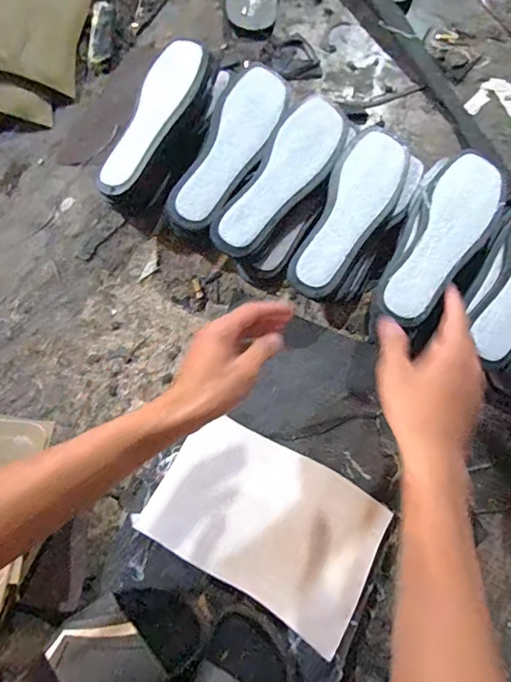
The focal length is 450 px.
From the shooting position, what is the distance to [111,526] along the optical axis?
0.528 metres

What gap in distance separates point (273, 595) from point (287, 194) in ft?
1.580

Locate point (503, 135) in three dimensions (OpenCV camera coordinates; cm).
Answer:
(36.8, -30.4, 66.3)

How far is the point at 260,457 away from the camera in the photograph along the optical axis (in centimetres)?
54.5

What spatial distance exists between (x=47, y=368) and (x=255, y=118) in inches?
16.63

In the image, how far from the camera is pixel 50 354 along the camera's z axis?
1.916 ft

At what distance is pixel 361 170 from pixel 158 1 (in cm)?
53.8

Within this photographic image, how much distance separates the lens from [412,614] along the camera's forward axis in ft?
1.029

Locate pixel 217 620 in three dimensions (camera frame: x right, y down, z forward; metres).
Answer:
(-0.042, 0.311, 0.499)

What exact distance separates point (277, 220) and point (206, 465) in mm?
317

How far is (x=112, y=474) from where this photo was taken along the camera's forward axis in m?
0.358

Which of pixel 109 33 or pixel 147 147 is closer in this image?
pixel 147 147

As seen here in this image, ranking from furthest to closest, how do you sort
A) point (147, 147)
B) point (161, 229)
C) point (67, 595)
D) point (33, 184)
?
1. point (33, 184)
2. point (161, 229)
3. point (147, 147)
4. point (67, 595)

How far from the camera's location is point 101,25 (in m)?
0.766

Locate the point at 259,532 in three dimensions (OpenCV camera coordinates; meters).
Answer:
(0.005, 0.226, 0.528)

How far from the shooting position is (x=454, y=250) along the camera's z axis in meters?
0.513

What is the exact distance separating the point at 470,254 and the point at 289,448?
312mm

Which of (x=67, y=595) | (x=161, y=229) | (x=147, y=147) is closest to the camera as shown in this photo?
(x=67, y=595)

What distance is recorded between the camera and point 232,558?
519mm

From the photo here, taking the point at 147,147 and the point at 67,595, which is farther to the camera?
the point at 147,147

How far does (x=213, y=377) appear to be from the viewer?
14.70 inches

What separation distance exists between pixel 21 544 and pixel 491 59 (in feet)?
2.878

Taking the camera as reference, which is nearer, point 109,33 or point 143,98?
point 143,98
